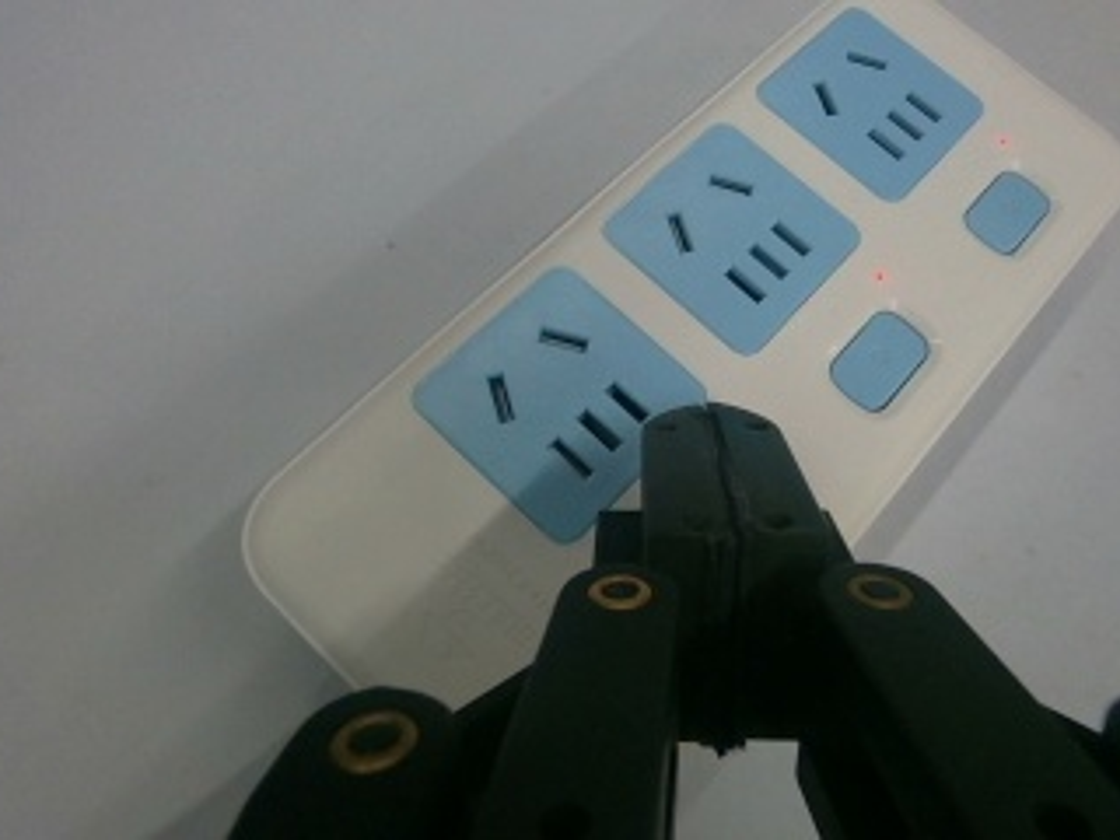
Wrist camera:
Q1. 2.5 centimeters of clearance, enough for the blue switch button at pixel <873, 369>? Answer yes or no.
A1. yes

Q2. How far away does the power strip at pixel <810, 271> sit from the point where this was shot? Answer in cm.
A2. Maybe 13.1 centimeters.

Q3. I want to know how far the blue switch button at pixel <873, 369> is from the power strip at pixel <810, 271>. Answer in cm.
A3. I'd say 2.0 centimeters.

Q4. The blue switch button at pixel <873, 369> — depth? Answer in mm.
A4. Close to 127 millimeters.

